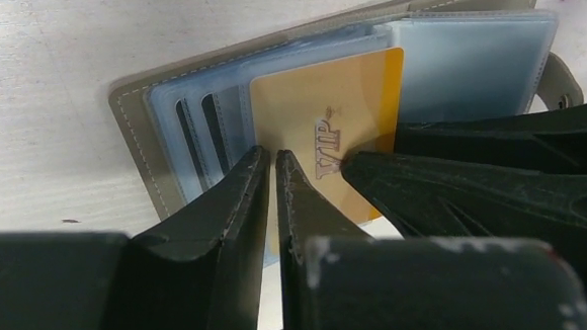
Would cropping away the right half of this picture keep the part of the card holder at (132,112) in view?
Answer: yes
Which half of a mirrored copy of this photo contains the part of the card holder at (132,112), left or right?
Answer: right
